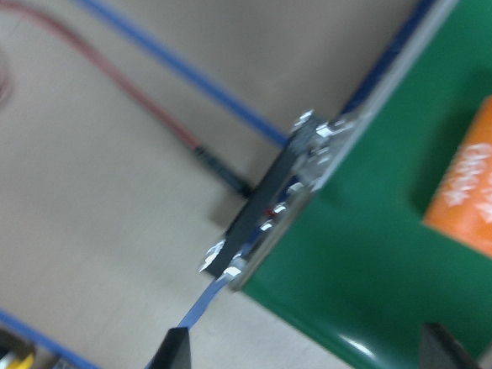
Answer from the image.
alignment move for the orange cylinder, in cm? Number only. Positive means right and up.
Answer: 10.2, 4.8
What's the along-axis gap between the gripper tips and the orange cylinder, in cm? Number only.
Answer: 5.6
